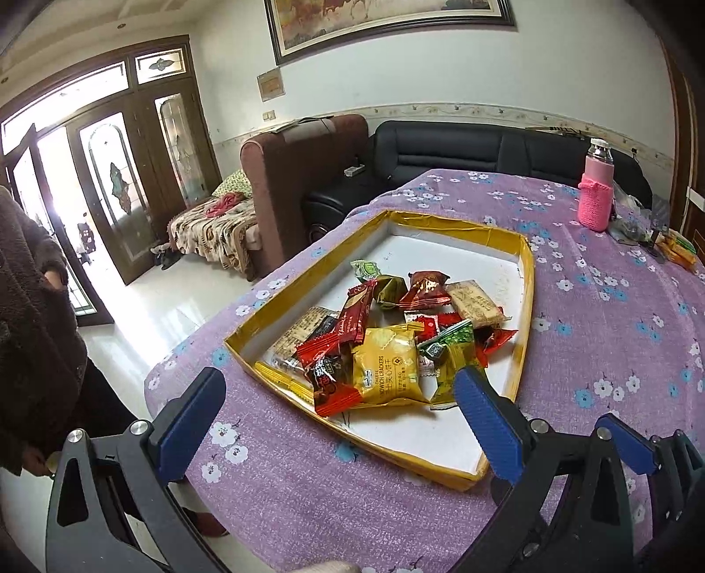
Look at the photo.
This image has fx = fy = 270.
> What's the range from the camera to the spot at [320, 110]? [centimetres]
187.6 centimetres or so.
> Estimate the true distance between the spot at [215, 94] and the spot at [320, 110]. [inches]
roughly 59.9 inches
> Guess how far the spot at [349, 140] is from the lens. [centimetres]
The depth is 158.7 centimetres.
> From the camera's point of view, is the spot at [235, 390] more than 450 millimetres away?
No
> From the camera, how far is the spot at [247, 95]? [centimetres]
Approximately 211.2 centimetres.
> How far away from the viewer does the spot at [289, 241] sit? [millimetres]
It's 1515 millimetres away.
